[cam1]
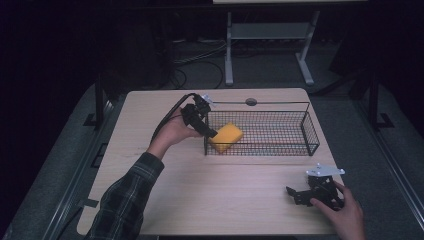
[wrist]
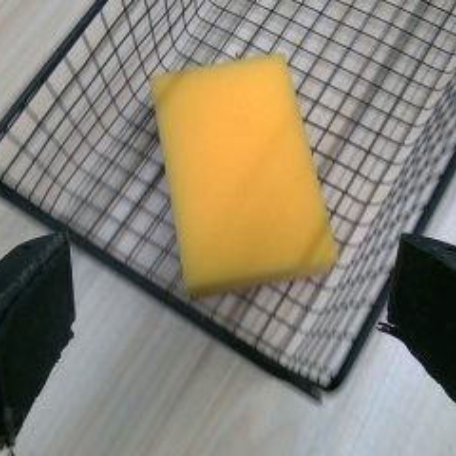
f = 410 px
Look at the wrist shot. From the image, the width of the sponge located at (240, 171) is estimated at 6.5 cm.
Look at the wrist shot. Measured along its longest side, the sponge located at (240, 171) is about 10.7 cm.
